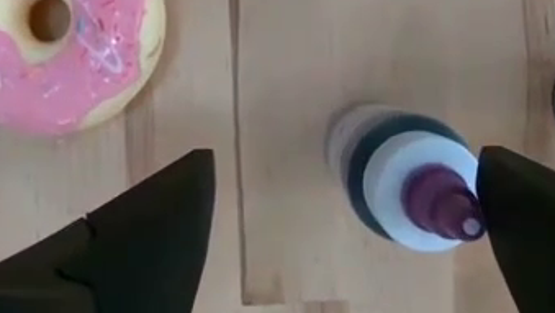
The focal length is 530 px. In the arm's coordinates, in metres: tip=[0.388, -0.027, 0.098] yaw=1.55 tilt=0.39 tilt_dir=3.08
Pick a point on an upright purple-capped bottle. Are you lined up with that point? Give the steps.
Upright purple-capped bottle: at (410, 181)
Spot straight below the gripper: (345, 157)
Error right in the image: about 0.012 m
Error up in the image: about -0.003 m
Image right, in the arm's axes = (cos(yaw), sin(yaw)) = (cos(1.55), sin(1.55)) = (0.021, 1.000)
Image up, in the arm's axes = (-sin(yaw), cos(yaw)) = (-1.000, 0.021)
Move = error right * image right + error up * image up = 0.012 * (0.021, 1.000) + (-0.003) * (-1.000, 0.021) = (0.003, 0.012) m
New position = tip + move = (0.388, -0.027) + (0.003, 0.012) = (0.391, -0.015) m
Distance to move = sqrt(0.003^2 + 0.012^2) = 0.012 m
Lined up (within 0.02 m)? 0.012 < 0.02, so yes
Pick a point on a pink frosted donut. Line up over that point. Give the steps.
Pink frosted donut: at (43, 17)
Spot straight below the gripper: (345, 157)
Error right in the image: about -0.111 m
Error up in the image: about 0.047 m
Image right, in the arm's axes = (cos(yaw), sin(yaw)) = (cos(1.55), sin(1.55)) = (0.021, 1.000)
Image up, in the arm's axes = (-sin(yaw), cos(yaw)) = (-1.000, 0.021)
Move = error right * image right + error up * image up = -0.111 * (0.021, 1.000) + 0.047 * (-1.000, 0.021) = (-0.049, -0.110) m
New position = tip + move = (0.388, -0.027) + (-0.049, -0.110) = (0.339, -0.137) m
Distance to move = sqrt((-0.049)^2 + (-0.110)^2) = 0.120 m
Already lined up (within 0.02 m)? 0.120 >= 0.02, so no
